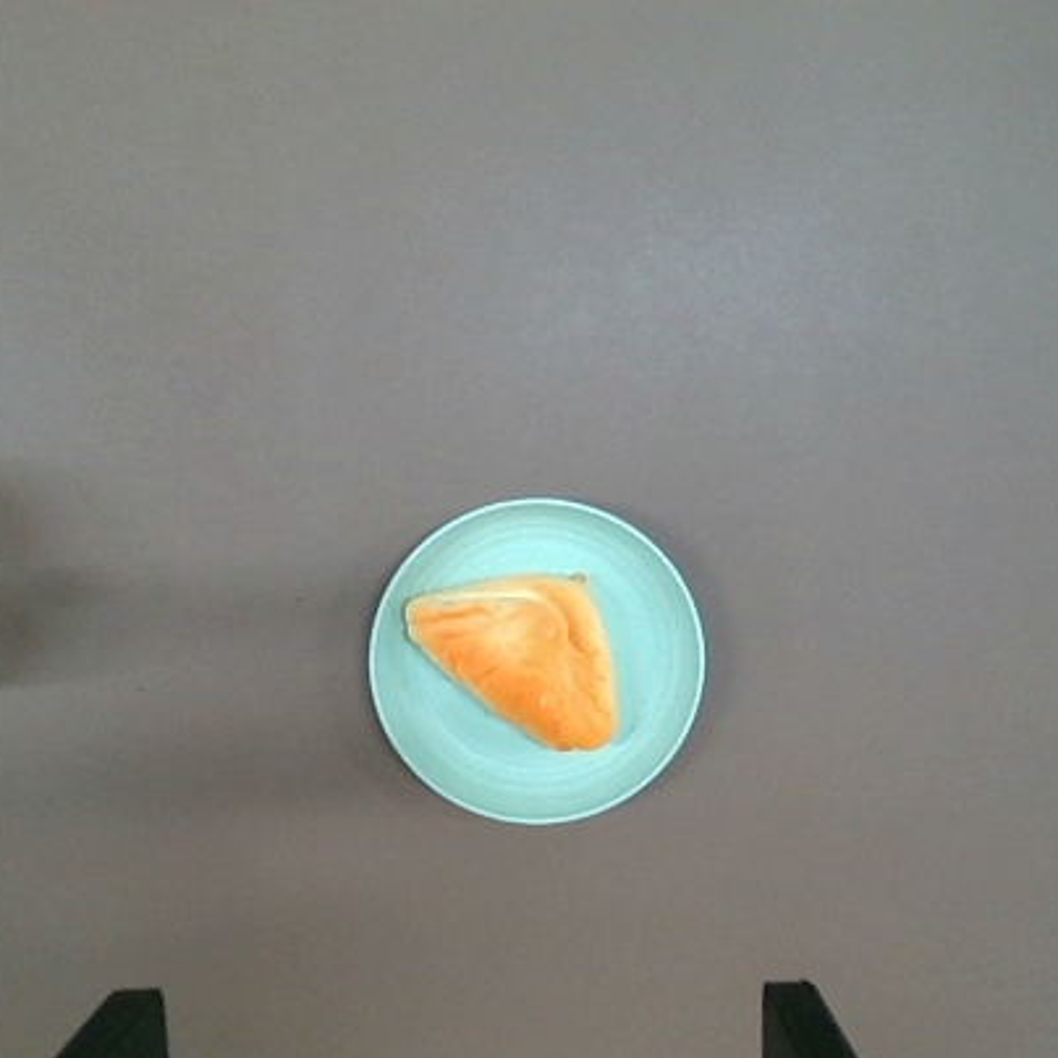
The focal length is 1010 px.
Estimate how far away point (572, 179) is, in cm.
56.5
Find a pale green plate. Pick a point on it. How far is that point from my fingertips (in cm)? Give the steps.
Where the fingertips would meet: at (474, 977), depth ~ 15.5 cm
Pale green plate: at (477, 760), depth ~ 62.4 cm
Ahead = object depth - fingertip depth = 62.4 - 15.5 = 46.9 cm
Right of the fingertips ~ -2.7 cm
Down from the fingertips ~ 2.7 cm
Total distance = sqrt(ahead**2 + right**2 + down**2) = sqrt(46.9**2 + (-2.7)**2 + 2.7**2) = 47.1 cm
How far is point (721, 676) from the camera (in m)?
0.624
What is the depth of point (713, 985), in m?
0.667
